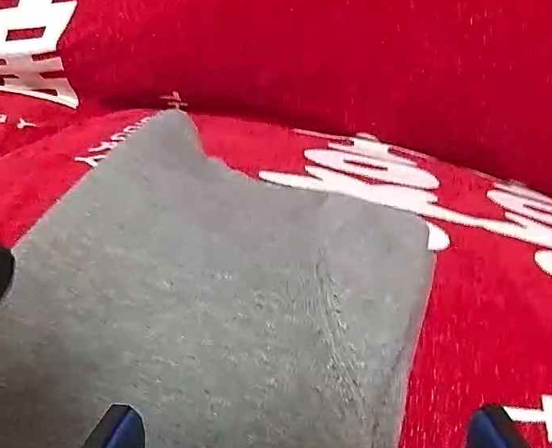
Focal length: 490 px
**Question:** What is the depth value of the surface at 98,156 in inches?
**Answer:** Approximately 17.9 inches.

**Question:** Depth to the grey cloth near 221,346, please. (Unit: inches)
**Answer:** Approximately 7.4 inches.

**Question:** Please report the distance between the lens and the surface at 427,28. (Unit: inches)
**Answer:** Approximately 19.9 inches.

